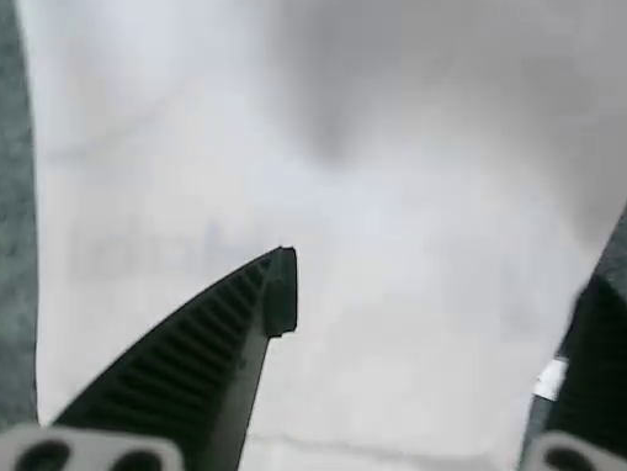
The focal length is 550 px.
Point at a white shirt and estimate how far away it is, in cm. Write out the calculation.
Pixel: (335, 100)
Edges: (34, 144), (610, 235)
Size in the image = sqrt((610 - 34)^2 + (235 - 144)^2) = 583 px
True size: about 17.3 cm
Depth = focal length * true size / size in the image = 550 * 17.3 / 583 = 16.3 cm
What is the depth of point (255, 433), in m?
0.200
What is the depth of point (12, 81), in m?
0.162
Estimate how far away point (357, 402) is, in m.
0.192
